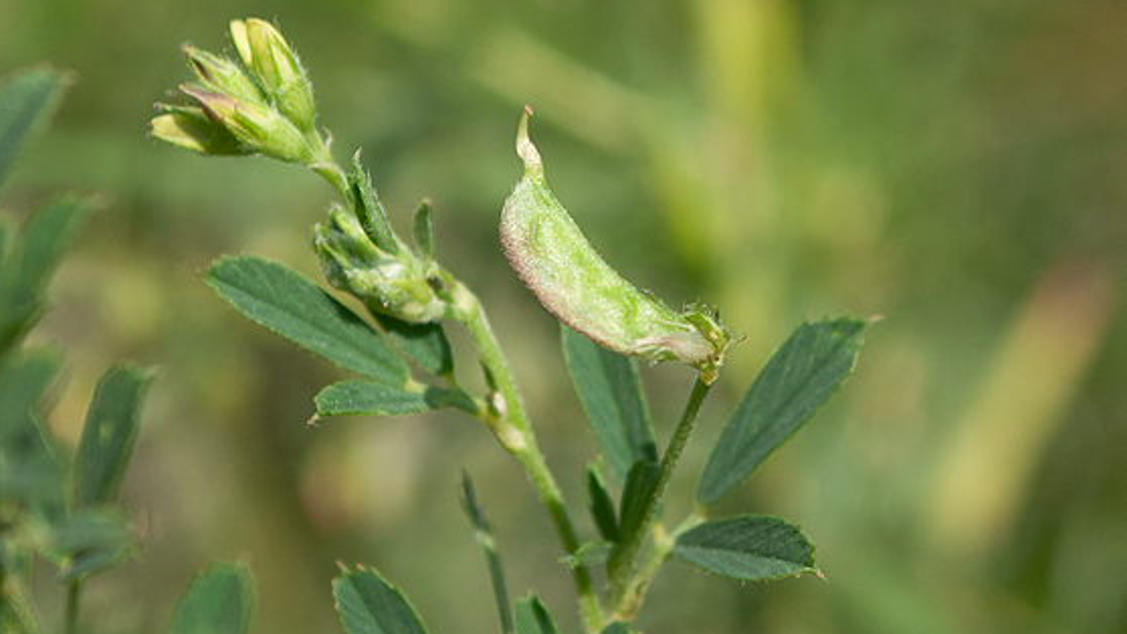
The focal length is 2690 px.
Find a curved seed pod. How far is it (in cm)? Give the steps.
Position in the image: (594, 279)
Edge pixels: (507, 200), (713, 374)
Apparent span = √((713 - 507)² + (374 - 200)²) = 270 px
Actual span ≈ 1.4 cm
Depth = focal length · actual span / apparent span = 2690 · 1.4 / 270 = 13.9 cm
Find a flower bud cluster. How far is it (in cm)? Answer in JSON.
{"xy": [247, 101], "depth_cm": 14.3}
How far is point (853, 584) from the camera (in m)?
0.294
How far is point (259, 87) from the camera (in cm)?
14.5
